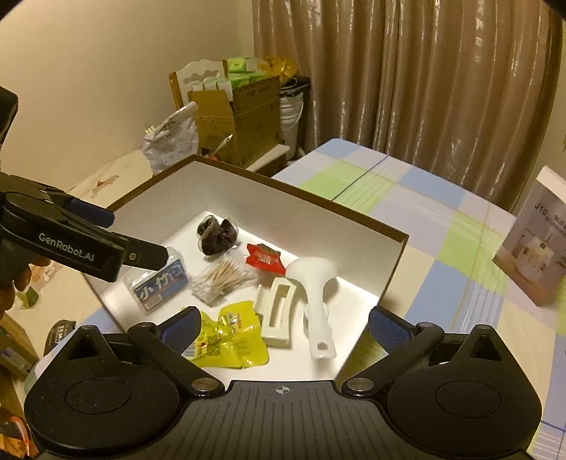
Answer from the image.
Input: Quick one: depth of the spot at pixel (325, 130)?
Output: 158.6 centimetres
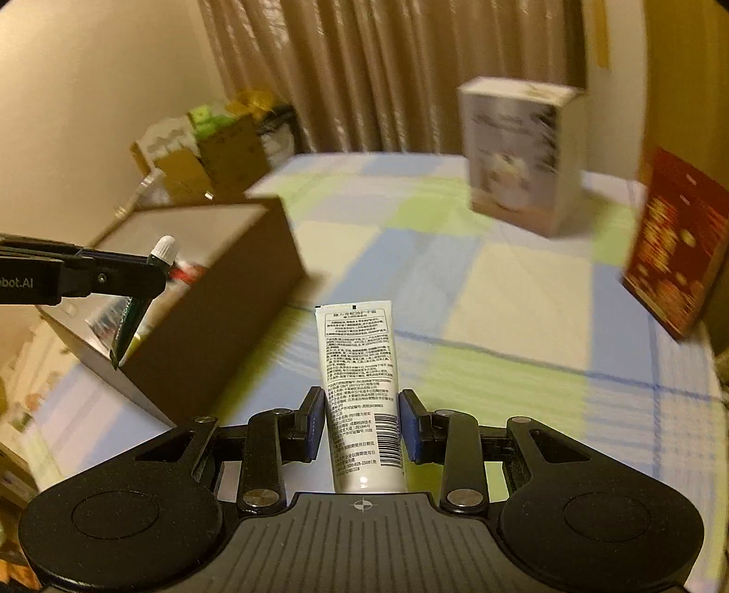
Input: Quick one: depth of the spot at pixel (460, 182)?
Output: 55.7 centimetres
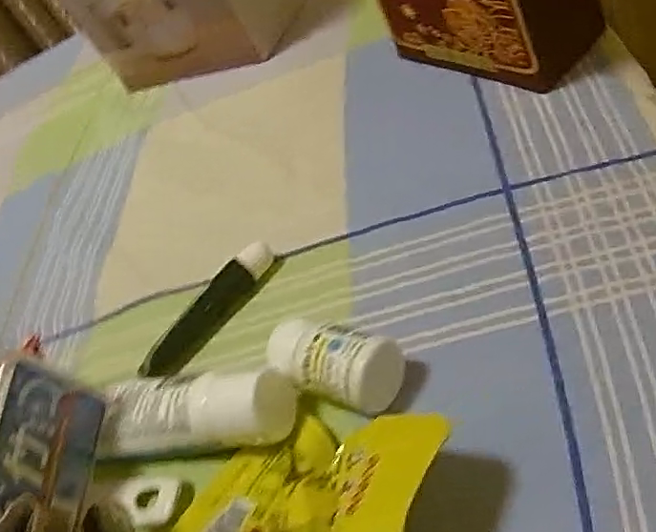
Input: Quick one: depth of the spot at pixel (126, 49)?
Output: 51.1 centimetres
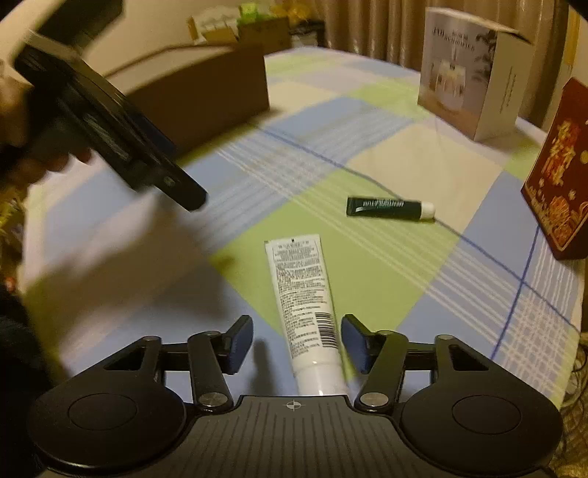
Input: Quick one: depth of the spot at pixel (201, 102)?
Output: 30.3 centimetres
